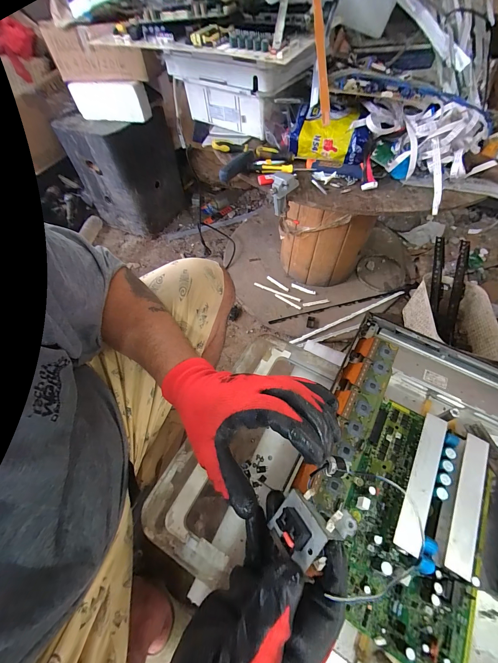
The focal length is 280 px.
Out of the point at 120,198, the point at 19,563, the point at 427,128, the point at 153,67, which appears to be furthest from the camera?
the point at 120,198

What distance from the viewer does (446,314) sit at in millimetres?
886

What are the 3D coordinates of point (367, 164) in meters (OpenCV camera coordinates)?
(0.232, -0.326, 0.541)

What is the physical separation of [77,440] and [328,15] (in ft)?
2.792

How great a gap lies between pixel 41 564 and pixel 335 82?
2.701 feet

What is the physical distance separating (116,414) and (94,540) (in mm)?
143

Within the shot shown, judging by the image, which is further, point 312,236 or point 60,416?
point 312,236

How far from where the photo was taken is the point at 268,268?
3.580ft

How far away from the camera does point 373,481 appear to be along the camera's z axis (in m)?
0.409

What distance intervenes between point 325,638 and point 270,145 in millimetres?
747

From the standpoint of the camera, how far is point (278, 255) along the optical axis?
44.60 inches

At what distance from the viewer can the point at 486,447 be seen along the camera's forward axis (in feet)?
1.321

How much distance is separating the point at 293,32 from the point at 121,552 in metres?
0.921

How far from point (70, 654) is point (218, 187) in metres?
1.522

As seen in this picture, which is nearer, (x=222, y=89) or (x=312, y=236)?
(x=222, y=89)

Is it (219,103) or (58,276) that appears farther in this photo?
(219,103)

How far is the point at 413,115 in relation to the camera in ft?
1.739

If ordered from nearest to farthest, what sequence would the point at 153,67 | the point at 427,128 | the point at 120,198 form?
the point at 427,128
the point at 153,67
the point at 120,198

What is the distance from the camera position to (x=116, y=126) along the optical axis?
942 mm

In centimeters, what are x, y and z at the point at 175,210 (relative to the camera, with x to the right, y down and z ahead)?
(-33.5, -55.1, 126.1)

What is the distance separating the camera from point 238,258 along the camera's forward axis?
1110mm

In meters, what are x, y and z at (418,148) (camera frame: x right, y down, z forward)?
(0.320, -0.345, 0.521)

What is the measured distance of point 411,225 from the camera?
1217 mm
